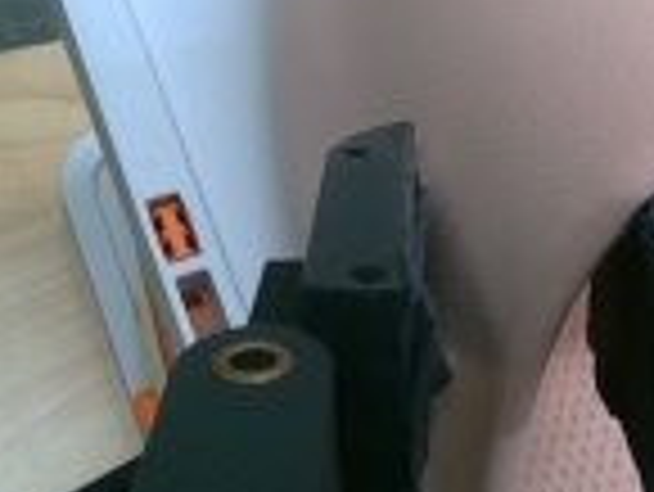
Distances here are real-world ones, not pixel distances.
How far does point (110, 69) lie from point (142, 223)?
0.080ft

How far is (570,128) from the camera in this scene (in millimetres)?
90

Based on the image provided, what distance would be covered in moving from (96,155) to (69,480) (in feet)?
0.32

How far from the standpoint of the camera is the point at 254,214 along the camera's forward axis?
0.14 m

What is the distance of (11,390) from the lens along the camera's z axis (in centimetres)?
29.7

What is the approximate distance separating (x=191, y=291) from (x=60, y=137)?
0.20 metres

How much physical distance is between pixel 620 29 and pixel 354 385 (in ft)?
0.14

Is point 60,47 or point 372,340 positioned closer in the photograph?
point 372,340

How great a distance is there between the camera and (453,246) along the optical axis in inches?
3.92

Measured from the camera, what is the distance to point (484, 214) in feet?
0.32

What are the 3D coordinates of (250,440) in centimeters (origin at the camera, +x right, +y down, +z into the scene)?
(-0.5, 1.3, 6.6)

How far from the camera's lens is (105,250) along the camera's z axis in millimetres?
307

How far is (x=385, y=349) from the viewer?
79 millimetres

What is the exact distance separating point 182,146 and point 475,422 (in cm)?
6.9

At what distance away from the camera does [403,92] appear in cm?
11.5

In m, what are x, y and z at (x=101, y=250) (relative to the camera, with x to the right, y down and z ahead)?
(-0.068, 0.001, 0.306)

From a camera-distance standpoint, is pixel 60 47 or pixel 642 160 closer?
pixel 642 160

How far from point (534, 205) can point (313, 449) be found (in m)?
0.04

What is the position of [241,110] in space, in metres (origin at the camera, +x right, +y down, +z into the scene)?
(-0.013, -0.021, 0.149)

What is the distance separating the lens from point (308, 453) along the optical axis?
6.5 centimetres
